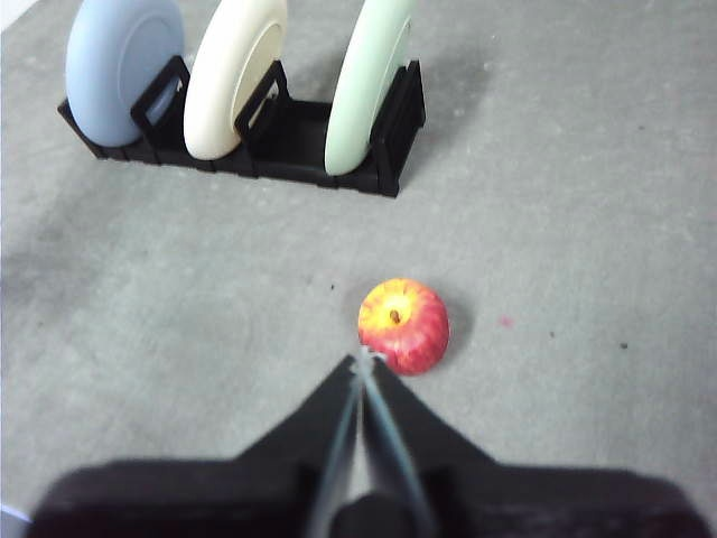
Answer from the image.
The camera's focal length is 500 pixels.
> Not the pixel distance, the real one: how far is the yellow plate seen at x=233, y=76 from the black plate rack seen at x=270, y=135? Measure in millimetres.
142 millimetres
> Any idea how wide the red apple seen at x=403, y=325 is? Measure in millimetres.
73 millimetres
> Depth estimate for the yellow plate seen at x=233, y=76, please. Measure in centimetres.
44.8 centimetres
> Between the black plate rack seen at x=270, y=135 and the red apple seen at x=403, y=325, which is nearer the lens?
the red apple
